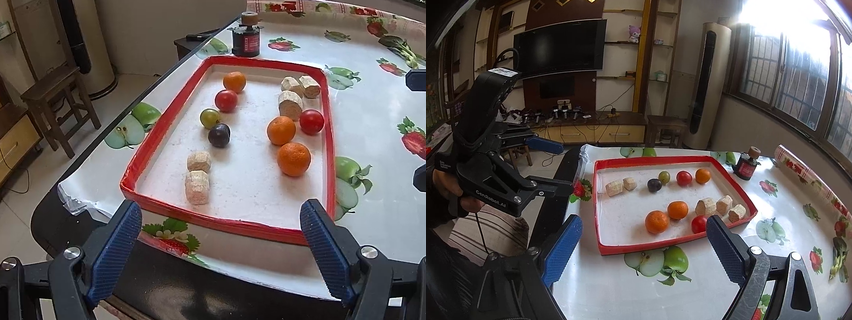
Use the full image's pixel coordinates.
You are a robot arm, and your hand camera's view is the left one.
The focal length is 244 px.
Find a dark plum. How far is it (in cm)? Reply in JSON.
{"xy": [219, 134], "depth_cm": 28.1}
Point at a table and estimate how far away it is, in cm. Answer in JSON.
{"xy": [383, 202], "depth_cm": 21.7}
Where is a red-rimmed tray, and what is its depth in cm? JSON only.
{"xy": [329, 154], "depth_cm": 24.5}
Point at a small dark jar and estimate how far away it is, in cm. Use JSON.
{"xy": [246, 39], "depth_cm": 46.0}
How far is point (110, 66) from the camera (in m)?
1.938
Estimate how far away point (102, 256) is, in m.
0.071
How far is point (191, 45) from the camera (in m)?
1.286
